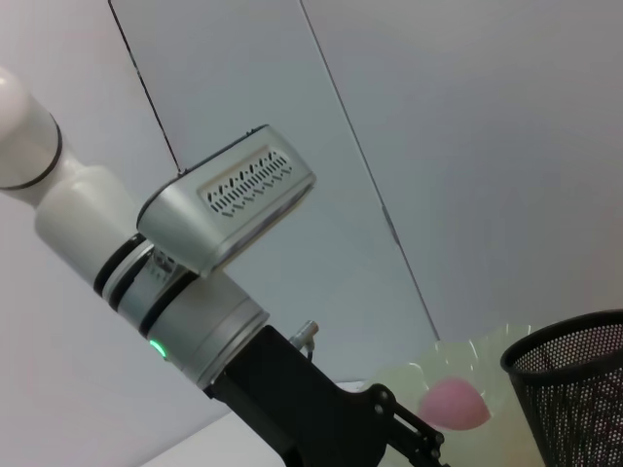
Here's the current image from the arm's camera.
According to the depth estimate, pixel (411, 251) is 66.7 centimetres from the camera.
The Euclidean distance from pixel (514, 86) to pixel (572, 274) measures 17.9 centimetres.
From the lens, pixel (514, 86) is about 52.2 centimetres away.
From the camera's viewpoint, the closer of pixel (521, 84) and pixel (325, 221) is pixel (521, 84).
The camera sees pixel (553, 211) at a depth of 53.5 centimetres.
